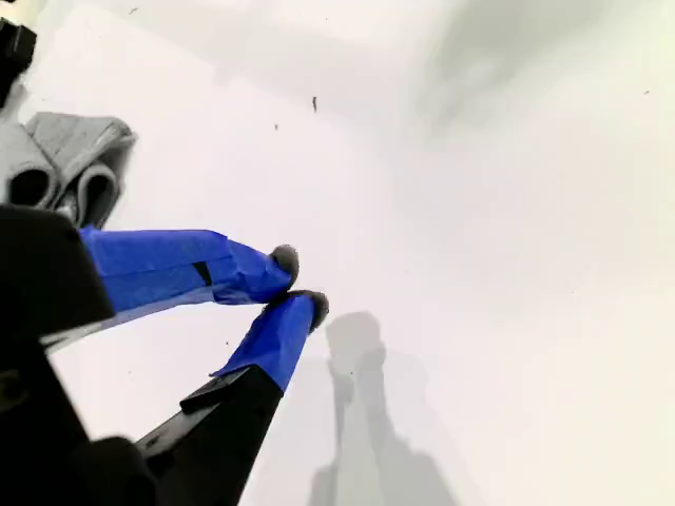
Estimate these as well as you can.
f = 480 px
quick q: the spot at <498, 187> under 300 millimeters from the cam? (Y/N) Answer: Y
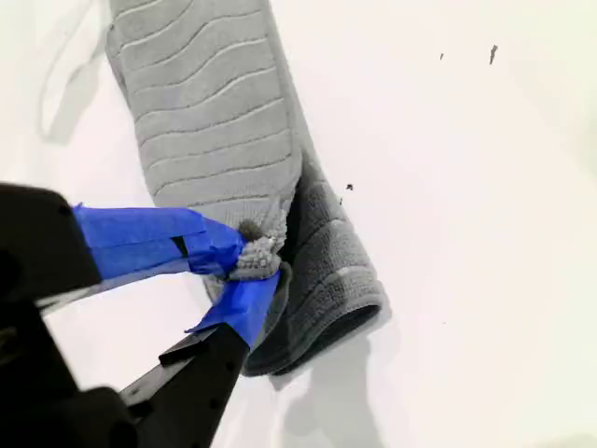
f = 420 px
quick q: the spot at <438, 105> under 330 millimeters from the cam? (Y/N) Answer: Y
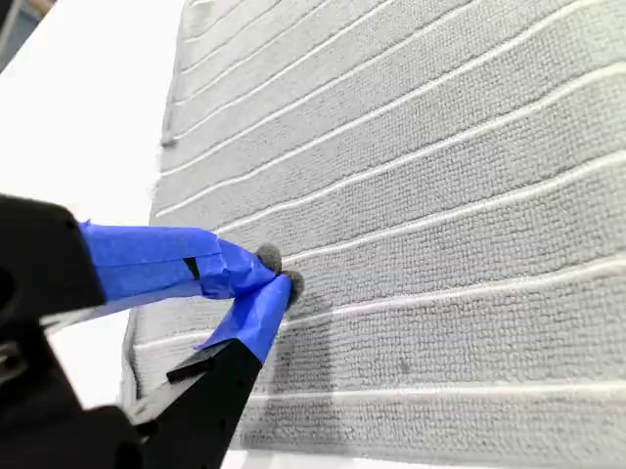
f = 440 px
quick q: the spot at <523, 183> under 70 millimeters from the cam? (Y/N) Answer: N
